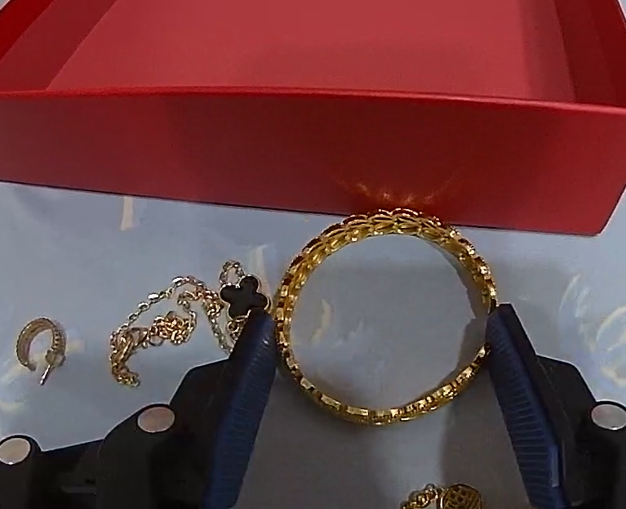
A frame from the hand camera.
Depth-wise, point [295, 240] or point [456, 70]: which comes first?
point [295, 240]
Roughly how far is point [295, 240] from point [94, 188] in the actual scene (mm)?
79 mm
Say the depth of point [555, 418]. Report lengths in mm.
76 mm
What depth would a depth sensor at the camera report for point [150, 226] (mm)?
160 mm
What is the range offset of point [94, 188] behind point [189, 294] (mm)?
25 mm
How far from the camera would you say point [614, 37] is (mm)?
111 mm
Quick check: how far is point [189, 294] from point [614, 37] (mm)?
141 mm
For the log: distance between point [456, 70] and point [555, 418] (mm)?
138 mm
